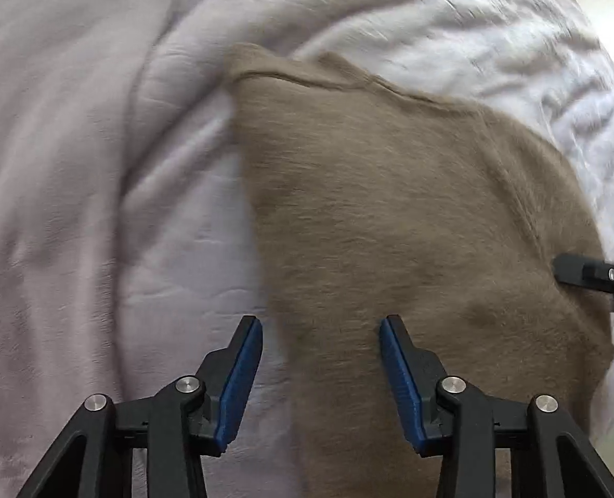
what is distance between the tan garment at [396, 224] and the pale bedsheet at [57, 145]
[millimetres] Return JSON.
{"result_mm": 196}

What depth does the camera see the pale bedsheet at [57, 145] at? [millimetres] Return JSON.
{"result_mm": 140}

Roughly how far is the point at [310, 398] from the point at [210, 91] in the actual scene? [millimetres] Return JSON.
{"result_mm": 172}

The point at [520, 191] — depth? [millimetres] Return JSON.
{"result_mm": 159}

